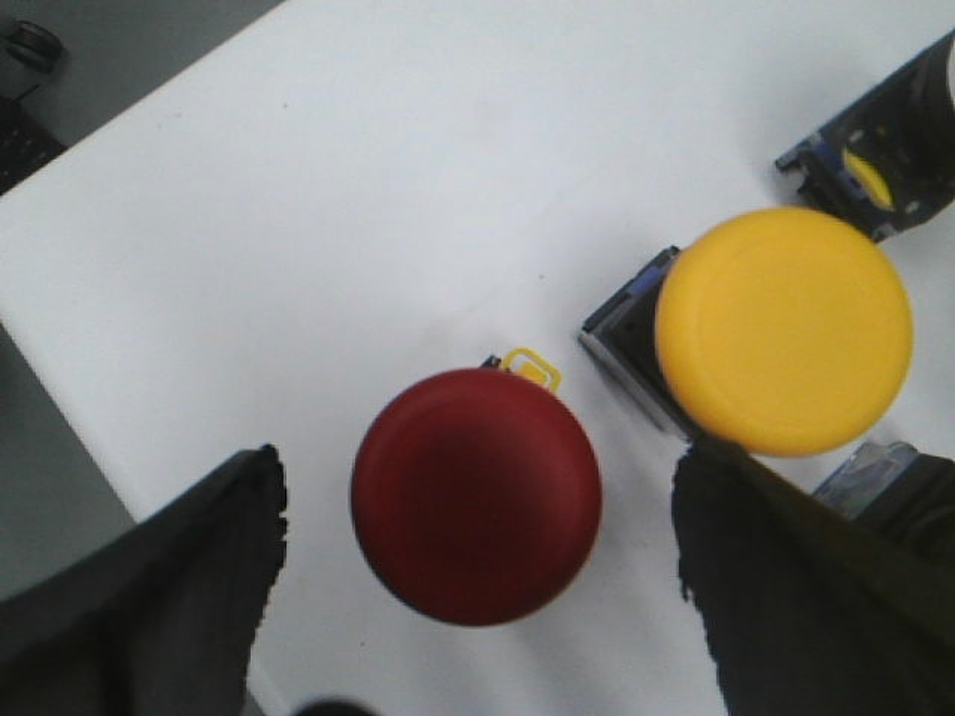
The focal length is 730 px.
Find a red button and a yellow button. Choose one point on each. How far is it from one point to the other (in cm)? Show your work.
Red button: pixel (475, 481), depth ≈ 10.9 cm
Yellow button: pixel (784, 316), depth ≈ 11.0 cm
Gap across the image ≈ 5.2 cm
Depth gap = 11.0 - 10.9 = 0.1 cm
Straight-line distance = √(gap across the image² + depth gap²) = √(5.2² + 0.1²) = 5.2 cm
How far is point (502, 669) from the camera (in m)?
0.180
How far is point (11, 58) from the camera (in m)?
0.993
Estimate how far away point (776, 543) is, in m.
0.091
